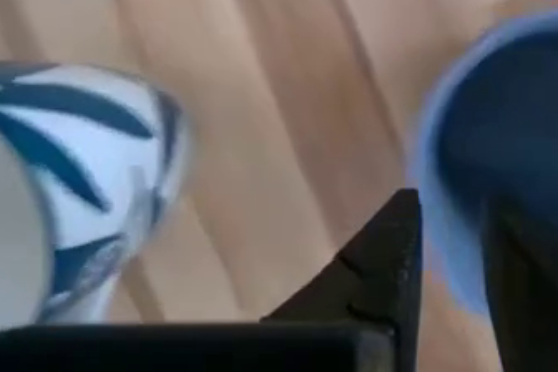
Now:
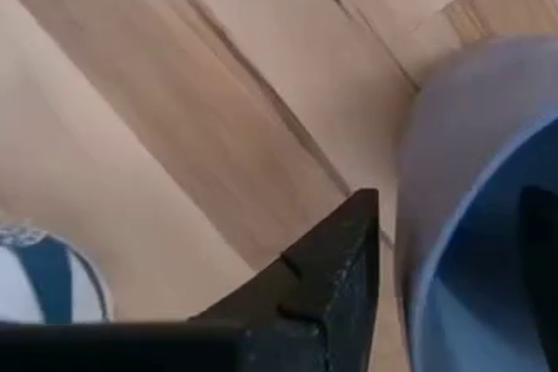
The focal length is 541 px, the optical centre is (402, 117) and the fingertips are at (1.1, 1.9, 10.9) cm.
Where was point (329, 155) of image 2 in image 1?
[383, 89]
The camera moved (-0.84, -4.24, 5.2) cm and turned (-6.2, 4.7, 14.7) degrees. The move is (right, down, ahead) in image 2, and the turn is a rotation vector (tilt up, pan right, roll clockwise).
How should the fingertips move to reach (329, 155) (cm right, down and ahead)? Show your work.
In image 1: (383, 89)
Lens distortion: small
With the camera's turn undone = (383, 89) rotated by (6.2, -4.7, -14.7) degrees = (324, 42)
Parallax in y = 42 - 155 = -113 px
Pixels from centre = 42 - 117 = -75 px
Depth = (focal length * move down - pixels from centre * move ahead) / parallax = (541 * (-4.24) - (-75) * 5.2) / (-113) = (-2293.84 - (-390)) / (-113) = -1903.84 / (-113) = 16.8 cm
Right of the camera = (x - centre x) * depth / focal length = (329 - 402) * 16.8 / 541 = -2.3 cm
Down from the camera = (y - centre y) * depth / focal length = (155 - 117) * 16.8 / 541 = 1.2 cm
Offset = (right, down, depth) - fingertips = (-2.3, 1.2, 16.8) - (1.1, 1.9, 10.9) = (-3.4, -0.7, 5.9) cm
Is that point where the fingertips would close? no
